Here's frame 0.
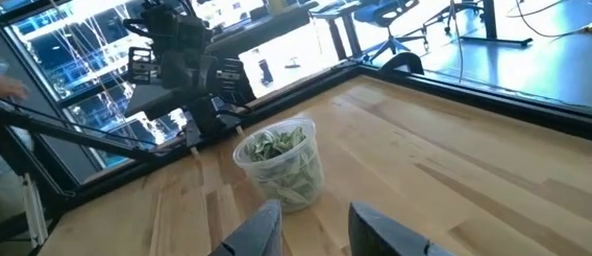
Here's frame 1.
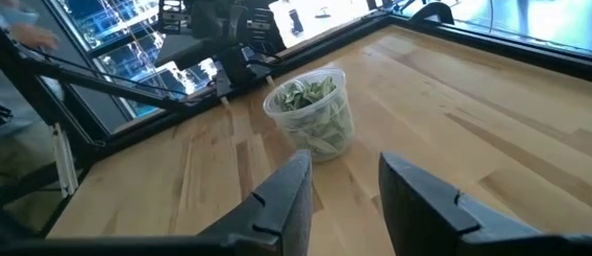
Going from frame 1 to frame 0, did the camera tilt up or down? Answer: up
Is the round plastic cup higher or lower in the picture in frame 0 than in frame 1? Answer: lower
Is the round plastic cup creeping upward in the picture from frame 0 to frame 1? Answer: yes
